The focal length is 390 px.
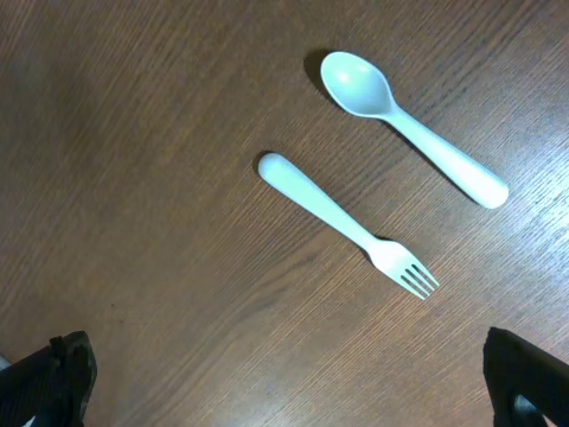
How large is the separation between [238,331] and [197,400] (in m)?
0.086

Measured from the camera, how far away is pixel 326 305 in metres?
0.314

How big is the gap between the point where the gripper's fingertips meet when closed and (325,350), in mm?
247

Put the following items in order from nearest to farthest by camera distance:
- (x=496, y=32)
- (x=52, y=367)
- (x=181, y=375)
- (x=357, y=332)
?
(x=52, y=367), (x=496, y=32), (x=357, y=332), (x=181, y=375)

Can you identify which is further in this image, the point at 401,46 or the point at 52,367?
the point at 401,46

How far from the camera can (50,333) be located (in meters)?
0.347

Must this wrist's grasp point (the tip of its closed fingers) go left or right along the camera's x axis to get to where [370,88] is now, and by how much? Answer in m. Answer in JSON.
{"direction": "right", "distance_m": 0.059}

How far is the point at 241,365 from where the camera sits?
33.8cm

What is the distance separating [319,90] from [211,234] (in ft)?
0.448

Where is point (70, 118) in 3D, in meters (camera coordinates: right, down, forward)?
(-0.164, -0.073, 0.290)

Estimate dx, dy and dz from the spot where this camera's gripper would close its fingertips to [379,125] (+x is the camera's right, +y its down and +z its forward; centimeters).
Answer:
(6.9, -9.7, 17.7)

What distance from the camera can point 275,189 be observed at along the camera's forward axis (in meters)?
0.291

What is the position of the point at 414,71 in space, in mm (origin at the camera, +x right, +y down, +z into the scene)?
(88, -96, 261)

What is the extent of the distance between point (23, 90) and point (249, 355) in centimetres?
27.9

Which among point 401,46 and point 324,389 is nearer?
point 401,46

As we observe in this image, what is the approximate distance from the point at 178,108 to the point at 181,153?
0.108ft

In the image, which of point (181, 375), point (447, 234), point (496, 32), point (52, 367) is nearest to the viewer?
point (52, 367)

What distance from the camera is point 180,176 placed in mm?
295

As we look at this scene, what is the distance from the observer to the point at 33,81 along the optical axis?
0.285m

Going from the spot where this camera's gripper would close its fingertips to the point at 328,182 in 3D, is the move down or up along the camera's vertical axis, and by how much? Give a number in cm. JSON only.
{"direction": "up", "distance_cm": 5.8}

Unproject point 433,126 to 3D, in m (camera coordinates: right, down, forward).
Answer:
(0.104, -0.061, 0.269)

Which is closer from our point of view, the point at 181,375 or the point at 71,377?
the point at 71,377

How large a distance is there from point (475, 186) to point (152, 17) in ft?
0.839

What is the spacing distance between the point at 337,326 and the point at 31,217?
0.888 ft

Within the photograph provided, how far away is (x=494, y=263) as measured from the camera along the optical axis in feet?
0.960

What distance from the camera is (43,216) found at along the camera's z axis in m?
0.315

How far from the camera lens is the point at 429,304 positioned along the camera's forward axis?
0.306 metres
